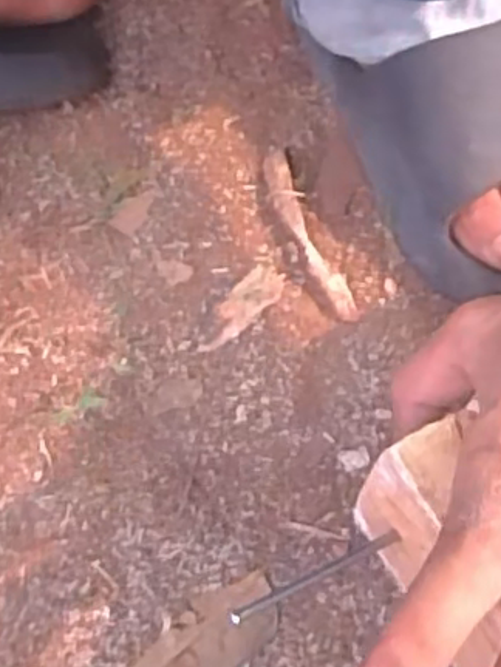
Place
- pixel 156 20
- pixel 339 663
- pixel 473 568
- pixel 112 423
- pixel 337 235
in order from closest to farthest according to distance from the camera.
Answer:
pixel 473 568, pixel 339 663, pixel 112 423, pixel 337 235, pixel 156 20

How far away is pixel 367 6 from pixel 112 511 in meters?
0.253

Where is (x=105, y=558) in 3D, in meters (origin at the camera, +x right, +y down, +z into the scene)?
(-0.060, 0.094, 0.370)

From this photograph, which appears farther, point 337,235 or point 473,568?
point 337,235

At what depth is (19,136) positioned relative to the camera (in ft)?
1.597

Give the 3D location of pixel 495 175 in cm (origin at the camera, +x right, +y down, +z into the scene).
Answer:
(11.0, -7.1, 41.1)

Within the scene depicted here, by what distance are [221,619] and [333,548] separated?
2.23 inches

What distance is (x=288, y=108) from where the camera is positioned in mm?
497

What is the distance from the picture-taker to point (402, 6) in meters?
0.413

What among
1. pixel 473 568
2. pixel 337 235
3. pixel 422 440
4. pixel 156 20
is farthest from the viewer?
pixel 156 20

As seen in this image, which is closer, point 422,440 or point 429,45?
point 422,440

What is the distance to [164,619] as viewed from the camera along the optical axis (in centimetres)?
35.7

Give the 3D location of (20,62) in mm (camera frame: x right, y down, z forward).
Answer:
(-117, -137, 459)

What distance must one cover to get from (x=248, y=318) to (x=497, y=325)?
0.538ft

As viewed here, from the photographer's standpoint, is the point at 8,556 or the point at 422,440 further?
the point at 8,556

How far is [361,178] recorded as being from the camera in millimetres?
471

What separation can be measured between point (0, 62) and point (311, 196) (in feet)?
0.560

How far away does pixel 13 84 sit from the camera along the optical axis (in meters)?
0.463

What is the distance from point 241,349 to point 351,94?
5.84 inches

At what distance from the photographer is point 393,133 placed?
439 mm

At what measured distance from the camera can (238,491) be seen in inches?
15.33

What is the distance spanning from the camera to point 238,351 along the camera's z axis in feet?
1.382

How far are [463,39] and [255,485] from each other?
22.2 centimetres
